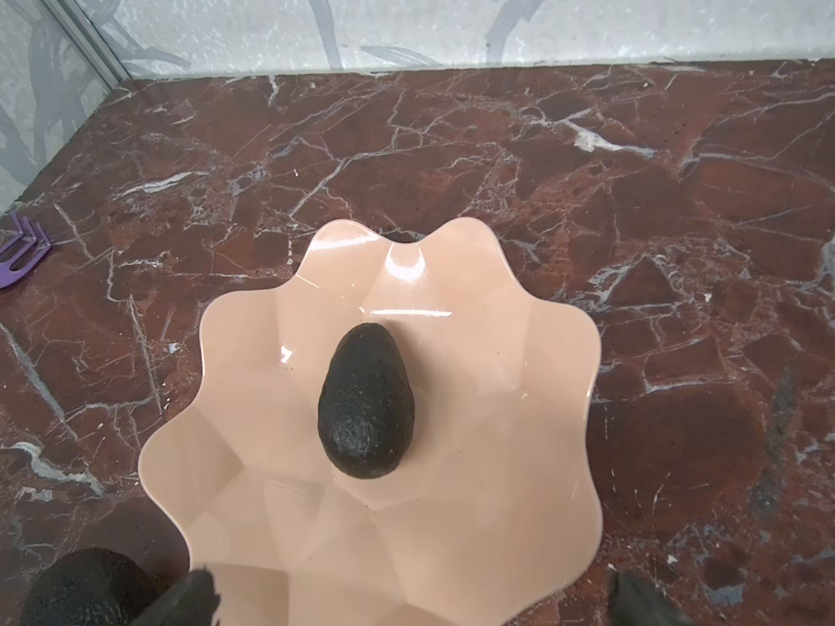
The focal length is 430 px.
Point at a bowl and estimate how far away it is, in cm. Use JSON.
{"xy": [372, 577], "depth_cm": 23.2}
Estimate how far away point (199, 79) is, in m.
0.591
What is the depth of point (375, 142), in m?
0.437
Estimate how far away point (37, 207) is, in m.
0.530
